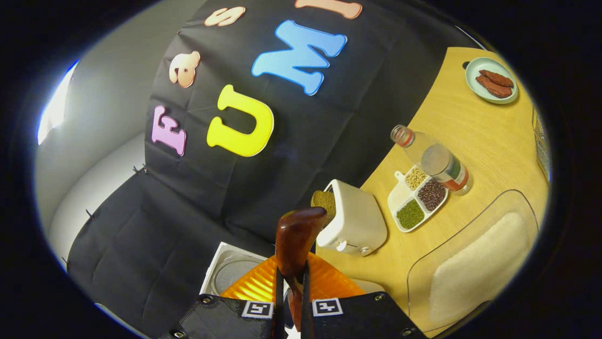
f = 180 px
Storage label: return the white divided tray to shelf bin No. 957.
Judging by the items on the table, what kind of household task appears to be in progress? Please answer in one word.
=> Cooking
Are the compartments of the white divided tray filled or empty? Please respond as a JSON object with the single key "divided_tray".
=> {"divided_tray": "filled"}
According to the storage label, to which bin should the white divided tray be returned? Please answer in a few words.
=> Shelf bin No. 957
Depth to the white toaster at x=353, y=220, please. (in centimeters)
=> 38.5 centimetres
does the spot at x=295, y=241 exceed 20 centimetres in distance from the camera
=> no
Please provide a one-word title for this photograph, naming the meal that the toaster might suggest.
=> Breakfast
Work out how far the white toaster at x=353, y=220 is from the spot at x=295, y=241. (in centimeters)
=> 33.6 centimetres
